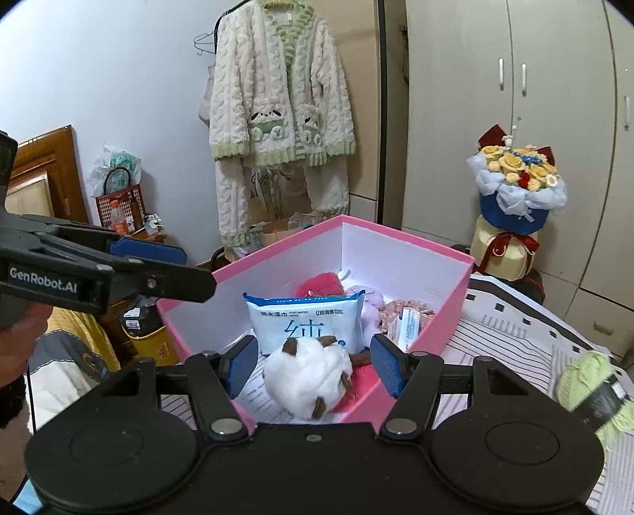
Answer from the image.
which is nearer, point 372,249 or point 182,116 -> point 372,249
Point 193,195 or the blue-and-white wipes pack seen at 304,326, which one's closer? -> the blue-and-white wipes pack seen at 304,326
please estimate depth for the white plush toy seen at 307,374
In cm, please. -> 24.6 cm
